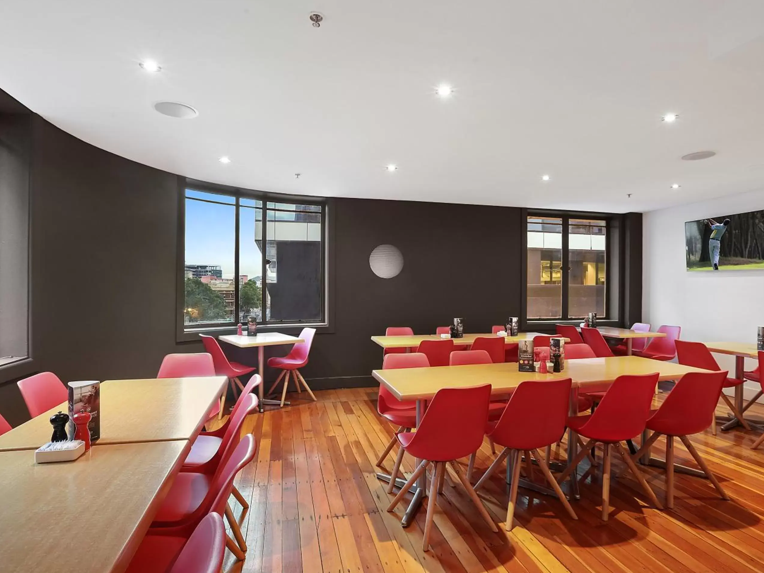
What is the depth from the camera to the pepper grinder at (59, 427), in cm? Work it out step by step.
Edges: (58, 412), (60, 442)
True size across the view ~ 12.4 cm
Size in the image = sqrt((60 - 58)**2 + (442 - 412)**2) = 30 px
Focal length ~ 420 px
Depth = focal length * true size / size in the image = 420 * 12.4 / 30 = 173.6 cm
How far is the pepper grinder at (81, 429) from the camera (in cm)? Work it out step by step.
Edges: (86, 411), (86, 452)
True size across the view ~ 16.9 cm
Size in the image = 452 - 411 = 41 px
Depth = focal length * true size / size in the image = 420 * 16.9 / 41 = 173.1 cm
